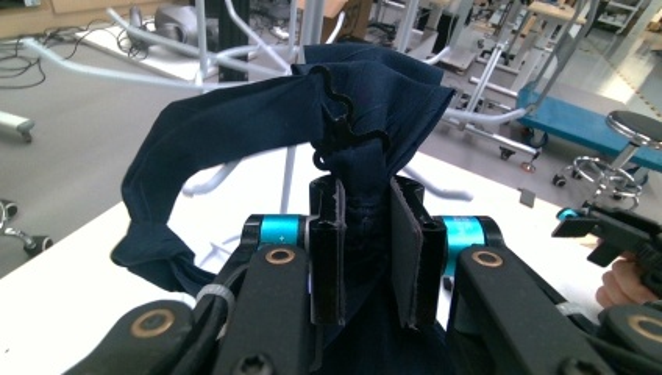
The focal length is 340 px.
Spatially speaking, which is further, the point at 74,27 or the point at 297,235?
the point at 74,27

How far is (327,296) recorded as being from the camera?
3.14 inches

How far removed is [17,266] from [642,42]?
19.605 ft

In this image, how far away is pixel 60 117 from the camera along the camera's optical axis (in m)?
1.452

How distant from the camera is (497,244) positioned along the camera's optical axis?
0.080 metres

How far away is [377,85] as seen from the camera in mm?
89

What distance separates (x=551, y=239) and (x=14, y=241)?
1295 mm

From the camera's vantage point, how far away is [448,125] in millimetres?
2097

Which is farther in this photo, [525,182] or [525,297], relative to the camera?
[525,182]

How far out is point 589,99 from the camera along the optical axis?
3045 mm

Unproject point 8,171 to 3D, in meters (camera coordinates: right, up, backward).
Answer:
(-1.129, 0.057, -1.179)

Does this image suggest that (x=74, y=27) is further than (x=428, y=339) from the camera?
Yes

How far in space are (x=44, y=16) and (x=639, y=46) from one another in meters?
5.967

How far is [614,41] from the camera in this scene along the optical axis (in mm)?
4346

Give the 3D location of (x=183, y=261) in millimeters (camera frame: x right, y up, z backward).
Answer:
(-48, -24, -109)

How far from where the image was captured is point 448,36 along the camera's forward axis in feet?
9.960

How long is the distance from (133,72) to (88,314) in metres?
1.992

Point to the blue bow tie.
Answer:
[258, 124]
